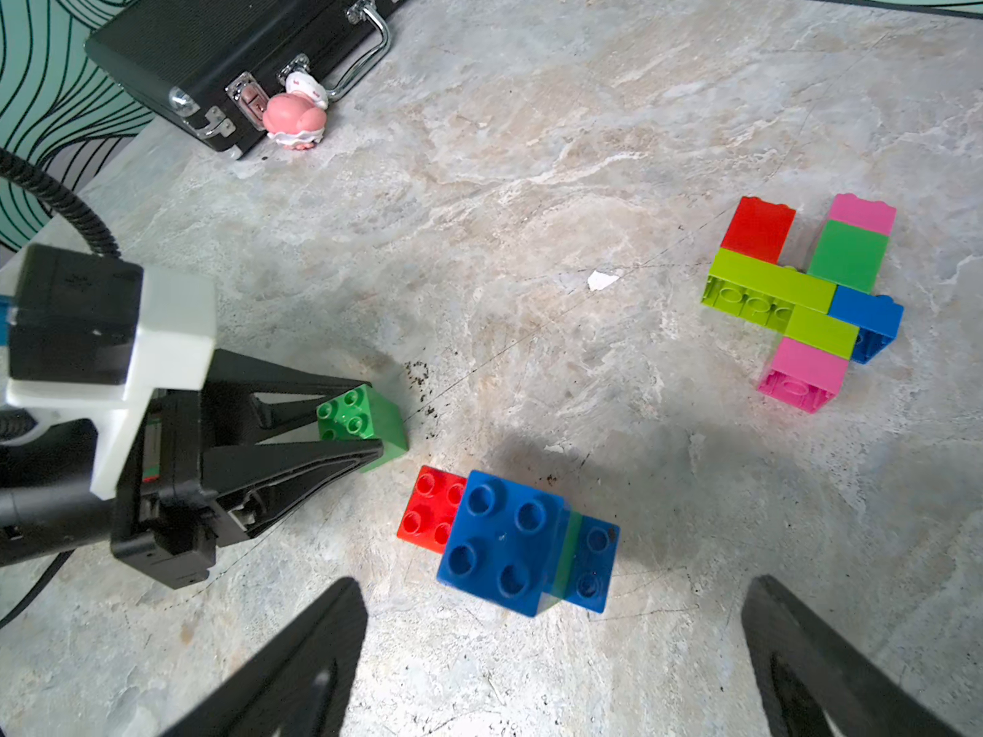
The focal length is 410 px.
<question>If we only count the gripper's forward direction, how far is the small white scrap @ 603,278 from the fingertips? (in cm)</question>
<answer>22.6</answer>
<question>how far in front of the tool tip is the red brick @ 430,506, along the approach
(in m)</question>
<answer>0.081</answer>
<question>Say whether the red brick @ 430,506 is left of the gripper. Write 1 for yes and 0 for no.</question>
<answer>1</answer>
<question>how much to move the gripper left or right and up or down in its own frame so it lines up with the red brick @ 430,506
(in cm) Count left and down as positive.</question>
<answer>(5.4, 5.2)</answer>
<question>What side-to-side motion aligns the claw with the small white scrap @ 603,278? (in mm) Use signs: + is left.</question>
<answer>-40</answer>
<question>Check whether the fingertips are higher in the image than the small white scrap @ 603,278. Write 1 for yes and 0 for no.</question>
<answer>0</answer>
